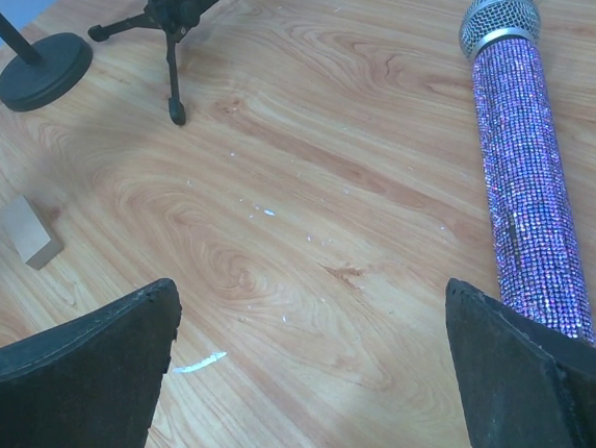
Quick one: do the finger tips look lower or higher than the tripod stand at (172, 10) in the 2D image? Lower
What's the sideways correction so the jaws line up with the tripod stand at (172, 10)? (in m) Left: 0.136 meters
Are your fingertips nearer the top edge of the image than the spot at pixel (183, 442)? Yes
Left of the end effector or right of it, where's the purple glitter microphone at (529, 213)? Right
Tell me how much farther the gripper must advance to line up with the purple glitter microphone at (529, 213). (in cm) Approximately 6.3 centimeters
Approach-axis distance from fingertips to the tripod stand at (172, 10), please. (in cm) Approximately 33.7 centimeters
